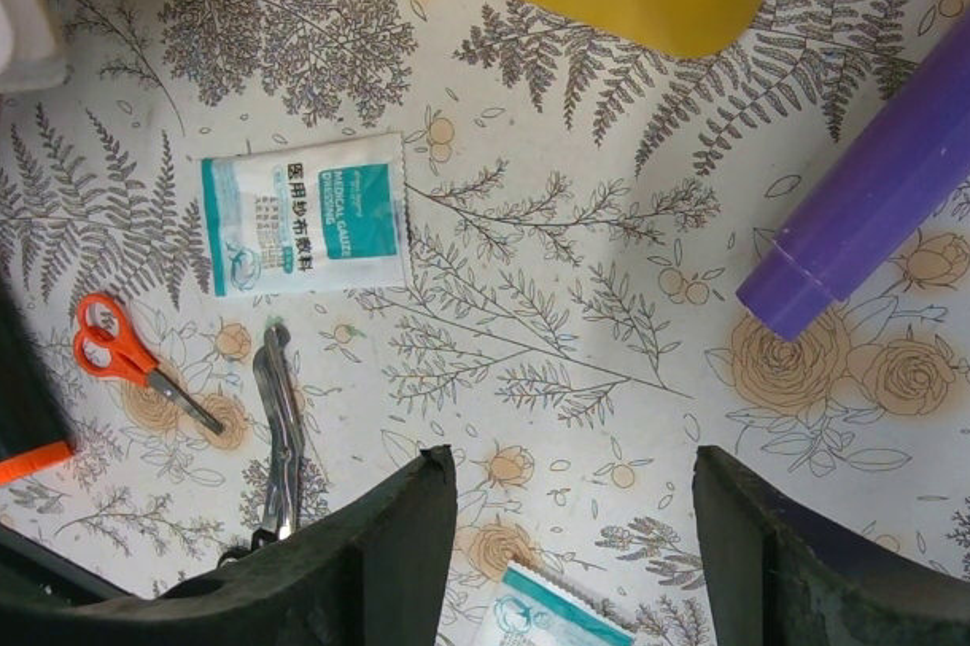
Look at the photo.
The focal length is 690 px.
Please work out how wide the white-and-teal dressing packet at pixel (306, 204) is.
0.058 m
